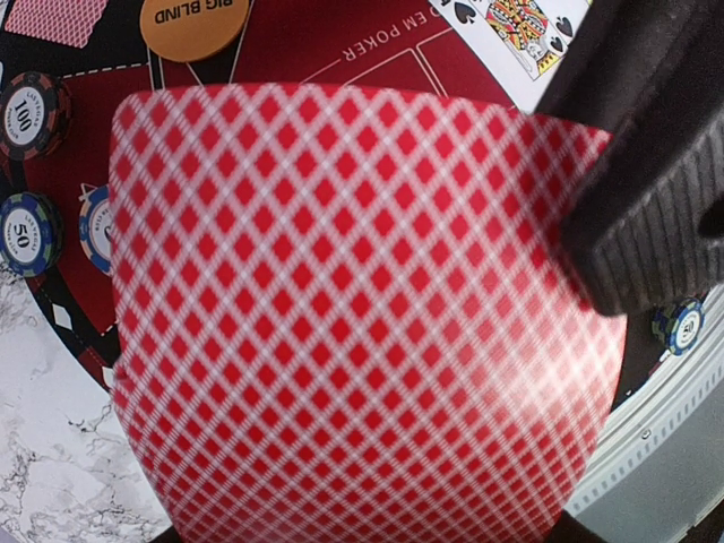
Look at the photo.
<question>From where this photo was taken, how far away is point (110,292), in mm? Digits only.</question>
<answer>156</answer>
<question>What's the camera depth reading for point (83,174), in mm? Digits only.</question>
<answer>137</answer>
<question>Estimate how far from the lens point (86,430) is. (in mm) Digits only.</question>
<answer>180</answer>
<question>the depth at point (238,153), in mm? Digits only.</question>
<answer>33</answer>
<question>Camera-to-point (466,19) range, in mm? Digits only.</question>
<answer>141</answer>
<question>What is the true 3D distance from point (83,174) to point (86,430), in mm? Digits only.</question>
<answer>154</answer>
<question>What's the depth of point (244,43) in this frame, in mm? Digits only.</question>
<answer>133</answer>
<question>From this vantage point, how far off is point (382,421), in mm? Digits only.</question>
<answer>41</answer>
